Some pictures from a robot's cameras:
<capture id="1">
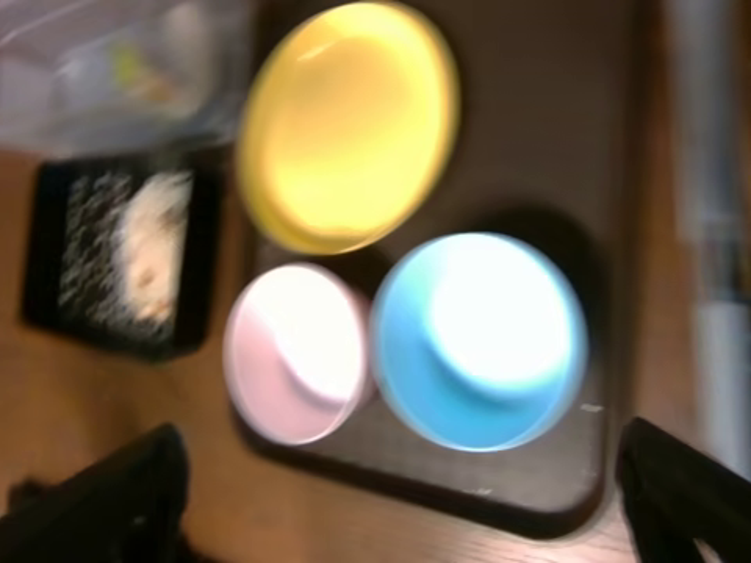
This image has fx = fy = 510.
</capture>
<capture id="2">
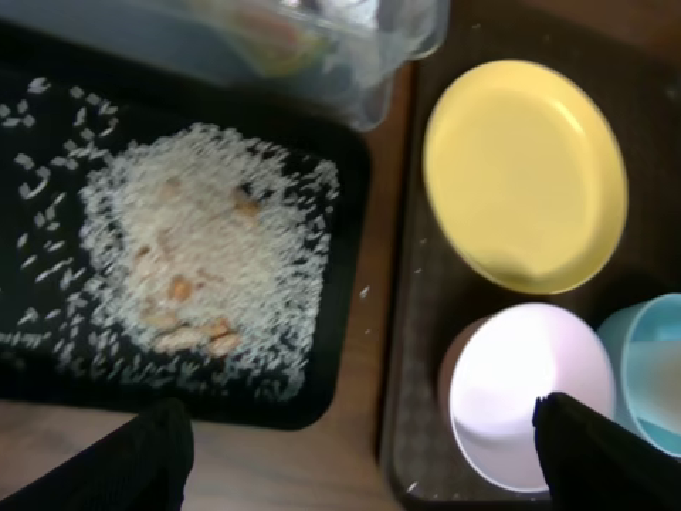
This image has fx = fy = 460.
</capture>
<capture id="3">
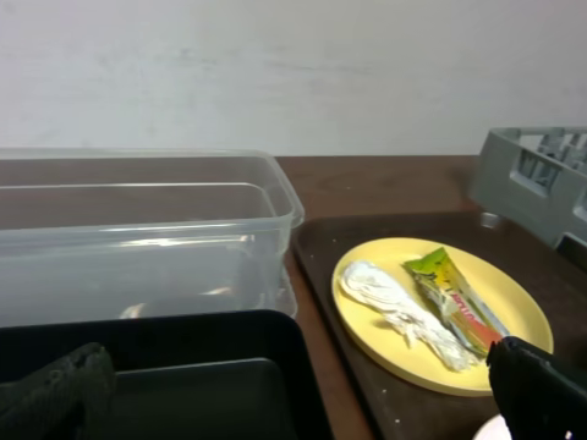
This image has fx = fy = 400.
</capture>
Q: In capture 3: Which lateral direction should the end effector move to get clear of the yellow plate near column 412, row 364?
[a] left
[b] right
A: [a]
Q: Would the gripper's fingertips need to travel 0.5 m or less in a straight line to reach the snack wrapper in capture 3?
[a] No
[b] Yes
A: [b]
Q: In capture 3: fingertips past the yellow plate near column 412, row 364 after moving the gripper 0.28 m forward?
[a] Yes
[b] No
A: [a]
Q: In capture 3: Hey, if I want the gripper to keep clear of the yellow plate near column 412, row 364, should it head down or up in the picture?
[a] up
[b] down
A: [a]
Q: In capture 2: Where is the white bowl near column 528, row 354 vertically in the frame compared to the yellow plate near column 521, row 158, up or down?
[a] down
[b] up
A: [a]
